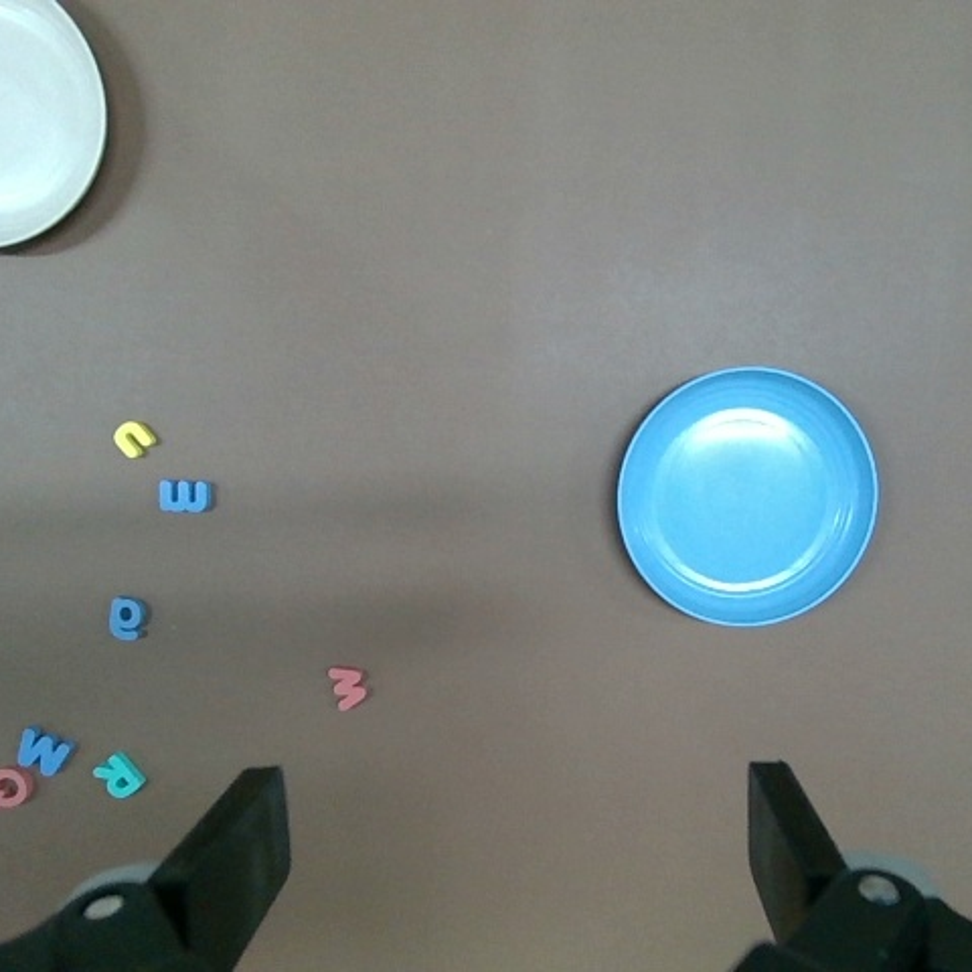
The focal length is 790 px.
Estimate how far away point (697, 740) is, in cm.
63.6
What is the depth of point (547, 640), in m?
0.625
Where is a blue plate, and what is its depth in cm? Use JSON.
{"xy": [750, 474], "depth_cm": 60.6}
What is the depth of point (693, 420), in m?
0.598
